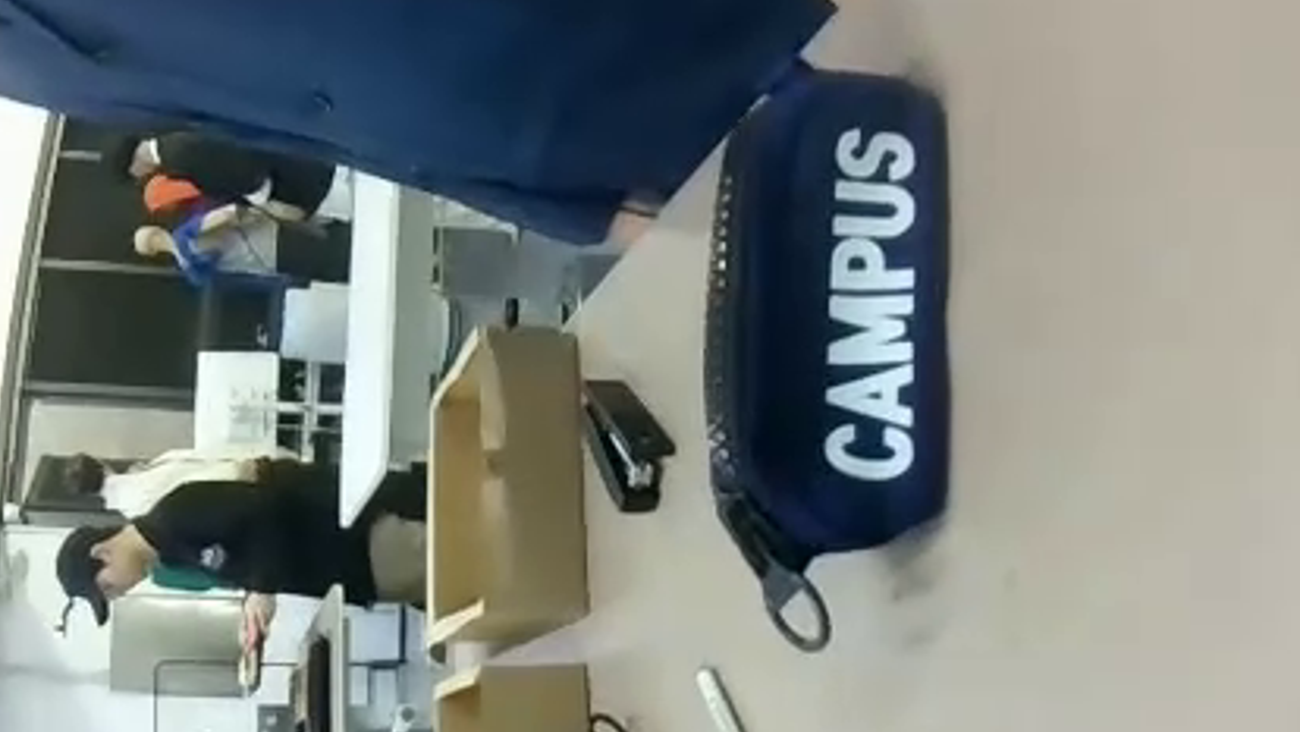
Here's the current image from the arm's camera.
Along whichever side is longest, how long is the navy pouch near <827, 278>, in cm? Answer in JSON.
Answer:
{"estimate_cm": 26.5}
What's the camera depth reading for the navy pouch near <827, 278>, in cm? Answer in JSON.
Answer:
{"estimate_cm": 45.6}
Tell me if the navy pouch near <827, 278> would slide into a 17 centimetres opening without touching the sides. Answer in JSON.
Answer:
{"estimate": true}
